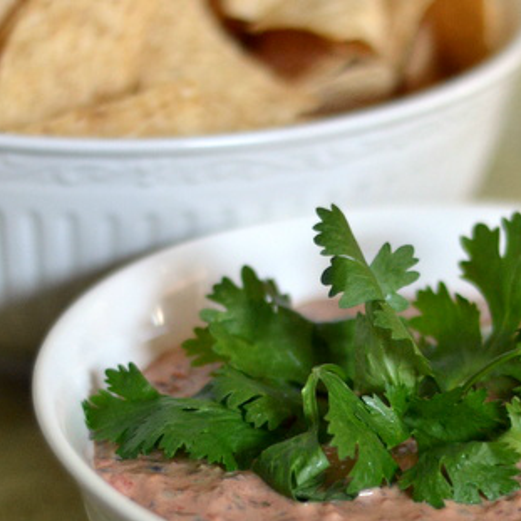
From the tortilla chip at [171, 114], how far is the cilantro leaf at [377, 300] in metres? No need to be exact. Return JSON. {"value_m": 0.10}
What is the distance between the camera and the tortilla chip at [171, 114] in metres? No need to be exact. Return JSON. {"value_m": 0.43}
What's the distance to the cilantro sprig from the camera position in metres? No need to be exact. Return JSON. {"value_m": 0.36}
